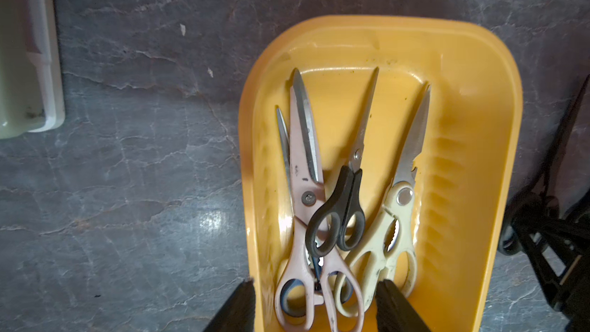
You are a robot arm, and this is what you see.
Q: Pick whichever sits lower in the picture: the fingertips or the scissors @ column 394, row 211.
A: The fingertips.
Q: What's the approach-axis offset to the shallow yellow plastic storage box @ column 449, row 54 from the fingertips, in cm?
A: 10 cm.
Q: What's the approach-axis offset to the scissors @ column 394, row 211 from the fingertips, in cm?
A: 10 cm.
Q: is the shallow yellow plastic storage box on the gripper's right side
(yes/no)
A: Yes.
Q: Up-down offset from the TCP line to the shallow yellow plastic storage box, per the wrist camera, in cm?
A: Up by 7 cm.
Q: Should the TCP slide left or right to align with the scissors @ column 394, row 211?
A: Right.
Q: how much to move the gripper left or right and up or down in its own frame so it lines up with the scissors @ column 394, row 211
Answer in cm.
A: Right by 7 cm; down by 4 cm.
